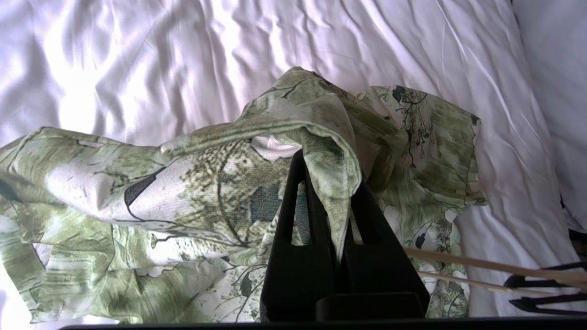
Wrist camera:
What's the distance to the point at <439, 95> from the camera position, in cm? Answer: About 43.8 centimetres
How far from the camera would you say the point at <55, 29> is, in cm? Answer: About 31.5 centimetres
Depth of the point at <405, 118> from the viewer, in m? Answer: About 0.388 metres
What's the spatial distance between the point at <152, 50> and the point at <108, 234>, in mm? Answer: About 215 millimetres
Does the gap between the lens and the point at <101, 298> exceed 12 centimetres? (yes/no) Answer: Yes
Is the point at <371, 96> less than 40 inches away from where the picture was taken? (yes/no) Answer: Yes
